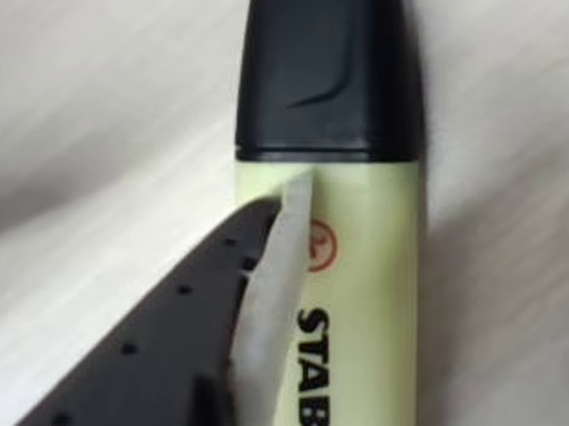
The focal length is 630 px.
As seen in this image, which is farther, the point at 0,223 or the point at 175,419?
the point at 0,223

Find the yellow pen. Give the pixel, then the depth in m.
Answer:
(353,325), 0.134 m

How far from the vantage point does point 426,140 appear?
0.146m

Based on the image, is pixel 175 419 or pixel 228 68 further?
pixel 228 68

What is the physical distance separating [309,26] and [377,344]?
0.224ft

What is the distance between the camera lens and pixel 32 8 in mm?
166

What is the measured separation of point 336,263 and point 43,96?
91mm

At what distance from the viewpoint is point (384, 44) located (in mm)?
130

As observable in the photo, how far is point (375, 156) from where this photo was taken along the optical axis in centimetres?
12.9

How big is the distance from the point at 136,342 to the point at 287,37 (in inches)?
2.99

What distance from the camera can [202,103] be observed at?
0.157m

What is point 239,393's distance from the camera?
8.4cm

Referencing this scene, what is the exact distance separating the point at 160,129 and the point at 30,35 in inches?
1.72

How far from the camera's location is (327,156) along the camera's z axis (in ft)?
0.429

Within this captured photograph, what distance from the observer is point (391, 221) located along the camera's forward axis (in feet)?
0.433

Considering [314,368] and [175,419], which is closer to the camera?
[175,419]

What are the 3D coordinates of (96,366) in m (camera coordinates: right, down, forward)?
(-0.023, 0.018, 0.080)

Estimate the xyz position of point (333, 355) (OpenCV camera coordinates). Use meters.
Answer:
(0.010, 0.030, 0.135)
